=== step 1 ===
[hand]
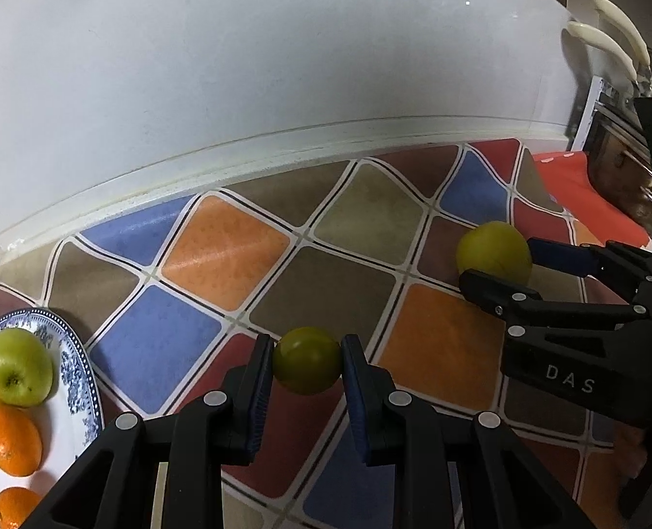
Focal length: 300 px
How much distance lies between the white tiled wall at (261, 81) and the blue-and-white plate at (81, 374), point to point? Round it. 21cm
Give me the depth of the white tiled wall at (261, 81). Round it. 17cm
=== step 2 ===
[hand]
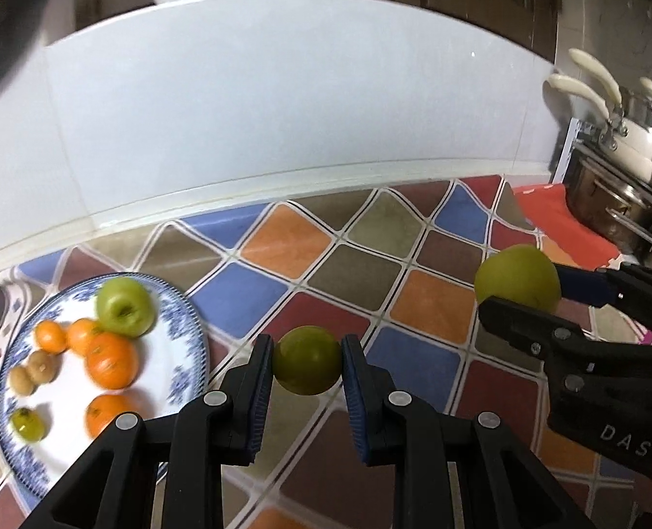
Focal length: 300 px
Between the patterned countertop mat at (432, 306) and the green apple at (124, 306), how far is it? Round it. 24cm
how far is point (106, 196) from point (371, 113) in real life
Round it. 28cm
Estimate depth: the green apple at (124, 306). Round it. 18cm
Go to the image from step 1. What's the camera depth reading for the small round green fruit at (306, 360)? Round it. 10cm
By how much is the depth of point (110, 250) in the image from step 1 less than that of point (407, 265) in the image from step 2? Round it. 12cm
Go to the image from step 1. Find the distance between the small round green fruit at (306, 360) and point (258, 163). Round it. 14cm
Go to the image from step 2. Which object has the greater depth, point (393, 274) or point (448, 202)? point (448, 202)
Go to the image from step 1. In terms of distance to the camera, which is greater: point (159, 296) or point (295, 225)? point (295, 225)
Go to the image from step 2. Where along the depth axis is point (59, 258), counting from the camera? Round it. 21cm
